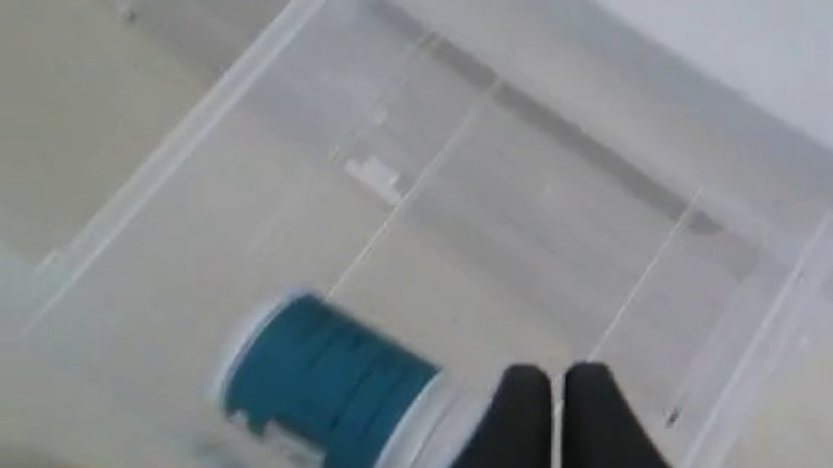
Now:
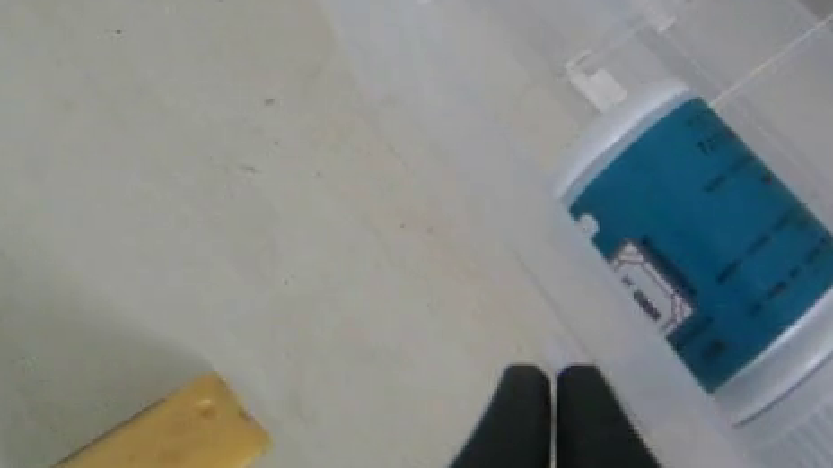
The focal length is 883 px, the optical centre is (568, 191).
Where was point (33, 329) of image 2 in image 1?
out of view
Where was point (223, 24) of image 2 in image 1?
[53, 170]
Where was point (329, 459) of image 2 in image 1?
out of view
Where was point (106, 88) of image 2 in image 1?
out of view
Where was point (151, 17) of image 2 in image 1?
out of view
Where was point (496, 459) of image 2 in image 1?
on the gripper
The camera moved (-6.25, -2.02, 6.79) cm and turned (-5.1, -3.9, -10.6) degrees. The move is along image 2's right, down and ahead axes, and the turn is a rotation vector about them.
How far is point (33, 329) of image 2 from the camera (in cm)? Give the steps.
Same point in image 1: out of view, so can't triangulate
Depth ~ 31.1 cm
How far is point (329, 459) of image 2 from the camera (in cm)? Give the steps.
Same point in image 1: out of view, so can't triangulate
Depth ~ 30.8 cm
